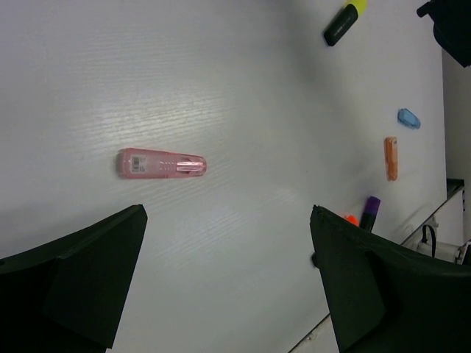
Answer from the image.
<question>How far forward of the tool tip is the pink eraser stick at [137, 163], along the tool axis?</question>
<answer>0.089 m.</answer>
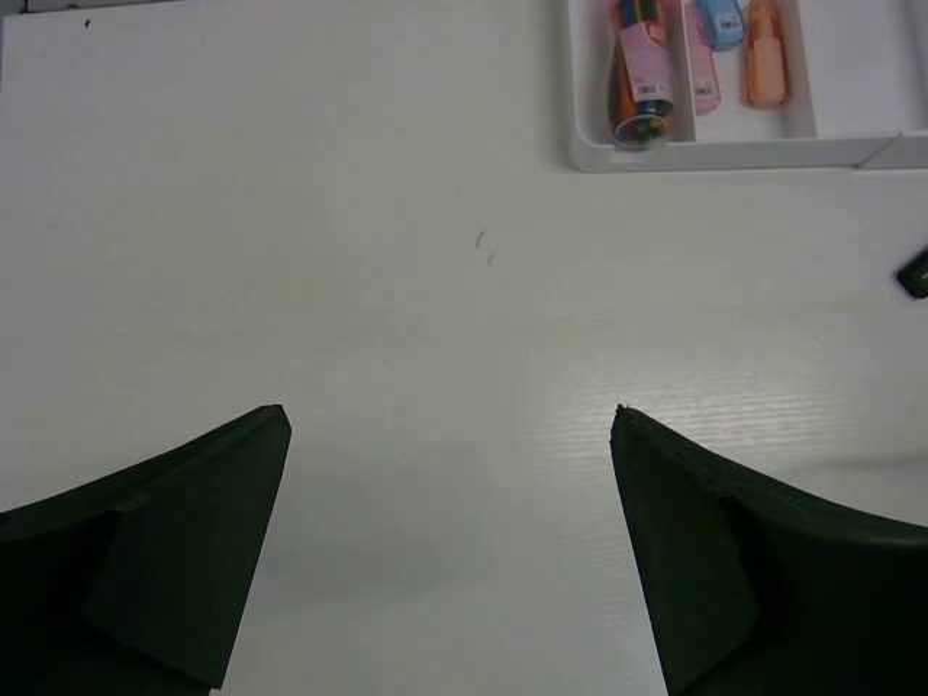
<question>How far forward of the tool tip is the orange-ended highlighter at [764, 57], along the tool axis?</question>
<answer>0.335 m.</answer>
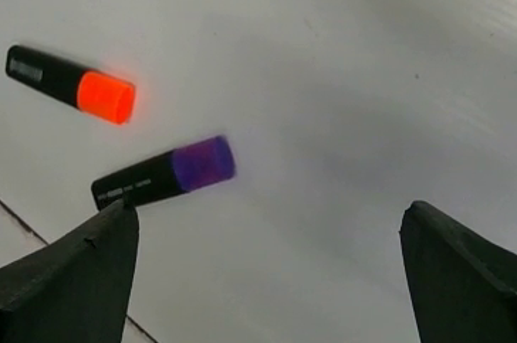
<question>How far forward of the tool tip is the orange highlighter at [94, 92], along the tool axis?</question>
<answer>0.165 m.</answer>
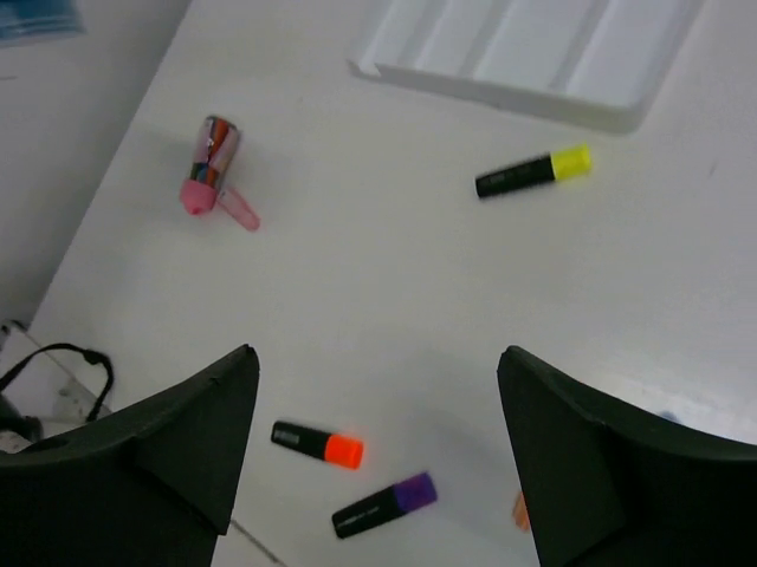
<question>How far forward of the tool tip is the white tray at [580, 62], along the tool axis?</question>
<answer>0.374 m.</answer>
